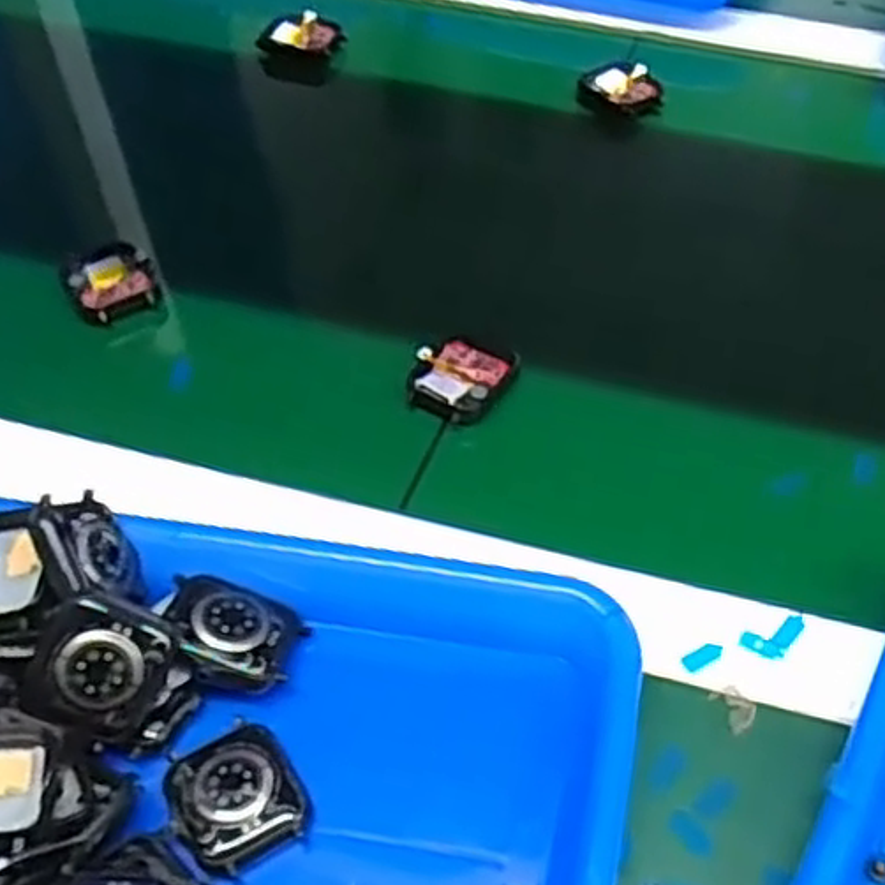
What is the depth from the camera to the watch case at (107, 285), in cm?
51.5
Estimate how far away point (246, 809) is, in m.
0.340
